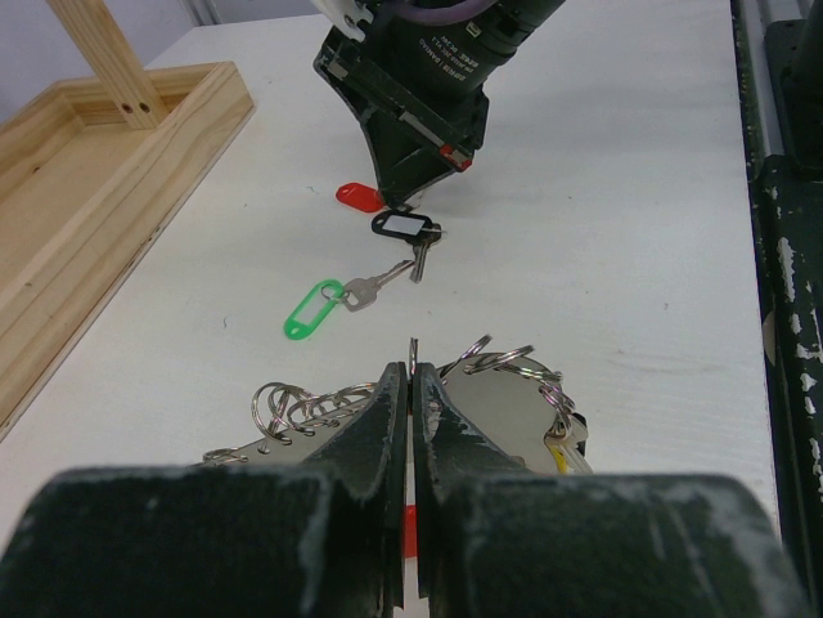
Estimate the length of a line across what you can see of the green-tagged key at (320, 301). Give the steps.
Physical size ~ 4.9 cm
Endpoints: (288, 338), (338, 281)
Apparent size = sqrt((338 - 288)**2 + (338 - 281)**2) = 76 px
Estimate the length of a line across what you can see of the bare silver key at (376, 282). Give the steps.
Physical size ~ 5.3 cm
Endpoints: (342, 303), (413, 261)
Apparent size = sqrt((413 - 342)**2 + (303 - 261)**2) = 82 px
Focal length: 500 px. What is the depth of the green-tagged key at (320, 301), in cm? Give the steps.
Distance = focal length * physical size / apparent size = 500 * 4.9 / 76 = 32.2 cm
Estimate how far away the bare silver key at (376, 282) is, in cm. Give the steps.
Distance = focal length * physical size / apparent size = 500 * 5.3 / 82 = 32.3 cm
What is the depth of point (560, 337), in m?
0.268
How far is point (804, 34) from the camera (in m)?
0.329
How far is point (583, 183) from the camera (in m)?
0.343
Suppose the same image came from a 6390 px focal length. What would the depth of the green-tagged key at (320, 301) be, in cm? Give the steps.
Distance = focal length * physical size / apparent size = 6390 * 4.9 / 76 = 412.0 cm
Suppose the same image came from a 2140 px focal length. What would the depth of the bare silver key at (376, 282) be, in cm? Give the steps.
Distance = focal length * physical size / apparent size = 2140 * 5.3 / 82 = 138.3 cm
